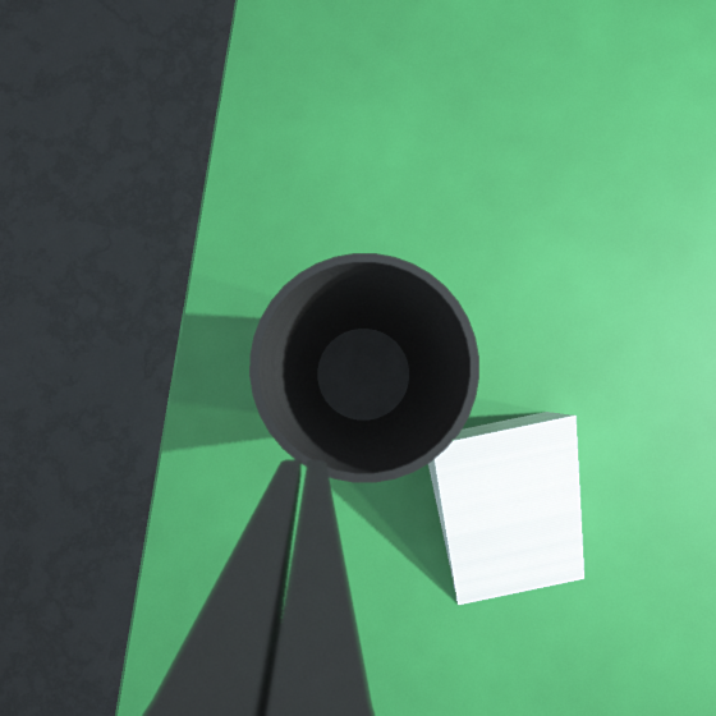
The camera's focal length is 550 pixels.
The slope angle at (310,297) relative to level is 84 deg.
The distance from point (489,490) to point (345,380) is 88 mm.
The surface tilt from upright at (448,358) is 6 deg.
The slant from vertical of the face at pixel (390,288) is 6 deg.
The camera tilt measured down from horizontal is 87 deg.
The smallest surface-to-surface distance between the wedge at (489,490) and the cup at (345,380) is 14 mm.
